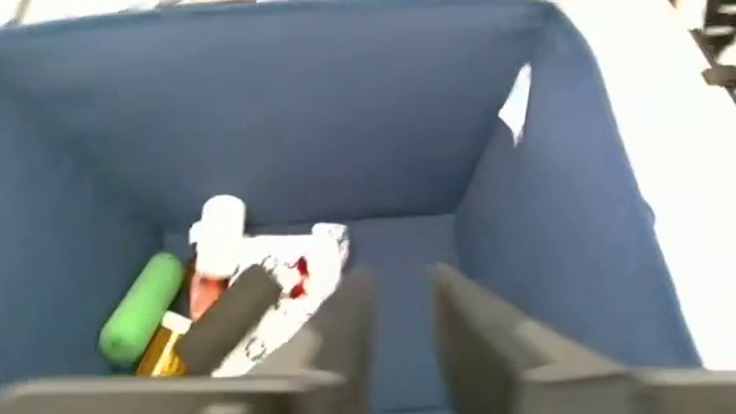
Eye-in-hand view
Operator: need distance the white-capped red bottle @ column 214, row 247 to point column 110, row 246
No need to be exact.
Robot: approx. 0.09 meters
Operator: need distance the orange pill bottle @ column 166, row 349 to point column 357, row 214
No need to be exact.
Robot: approx. 0.23 meters
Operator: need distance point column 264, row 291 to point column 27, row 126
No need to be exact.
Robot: approx. 0.22 meters
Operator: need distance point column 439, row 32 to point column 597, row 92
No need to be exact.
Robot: approx. 0.11 meters
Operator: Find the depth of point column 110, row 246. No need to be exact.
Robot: approx. 0.38 meters
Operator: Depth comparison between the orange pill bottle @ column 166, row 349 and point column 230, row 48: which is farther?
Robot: the orange pill bottle @ column 166, row 349
